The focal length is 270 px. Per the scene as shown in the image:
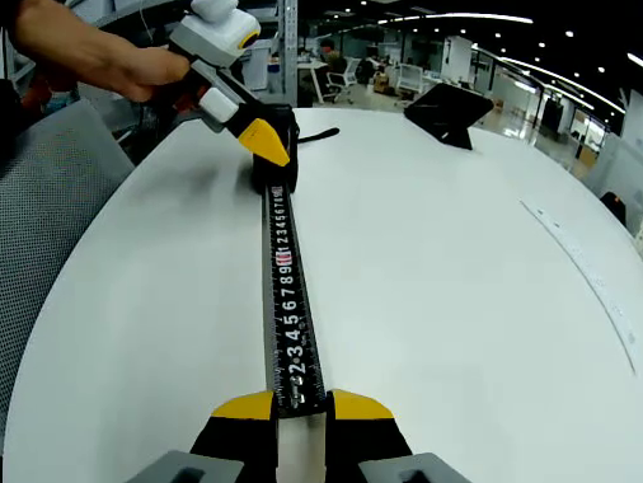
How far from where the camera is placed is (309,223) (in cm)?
23.6

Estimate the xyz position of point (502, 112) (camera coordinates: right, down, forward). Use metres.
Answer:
(3.448, -2.483, 3.815)

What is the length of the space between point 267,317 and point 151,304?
8.5 cm

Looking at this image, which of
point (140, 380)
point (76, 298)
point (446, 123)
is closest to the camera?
point (140, 380)

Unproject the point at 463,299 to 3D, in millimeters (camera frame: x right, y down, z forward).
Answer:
(108, 42, 181)

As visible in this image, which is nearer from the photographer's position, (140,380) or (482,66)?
(140,380)

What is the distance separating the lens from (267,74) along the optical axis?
1063 mm

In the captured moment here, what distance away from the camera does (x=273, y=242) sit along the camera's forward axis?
19.1 cm

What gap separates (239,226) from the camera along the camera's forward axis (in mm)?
227

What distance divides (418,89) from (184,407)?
5196mm

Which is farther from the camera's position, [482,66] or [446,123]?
[482,66]

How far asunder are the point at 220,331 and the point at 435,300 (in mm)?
147

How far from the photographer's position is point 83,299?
0.149 meters

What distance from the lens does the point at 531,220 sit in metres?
0.288

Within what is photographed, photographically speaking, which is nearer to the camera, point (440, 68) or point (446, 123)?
point (446, 123)

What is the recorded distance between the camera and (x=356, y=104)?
372.5cm

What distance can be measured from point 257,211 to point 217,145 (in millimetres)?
226

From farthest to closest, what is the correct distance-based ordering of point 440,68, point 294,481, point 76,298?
point 440,68
point 76,298
point 294,481

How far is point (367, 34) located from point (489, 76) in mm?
2583

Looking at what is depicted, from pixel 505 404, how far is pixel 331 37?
5976mm

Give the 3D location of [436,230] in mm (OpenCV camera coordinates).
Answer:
(111, -11, 242)

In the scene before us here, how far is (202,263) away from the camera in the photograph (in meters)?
0.190

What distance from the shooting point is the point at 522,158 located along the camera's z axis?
0.528m
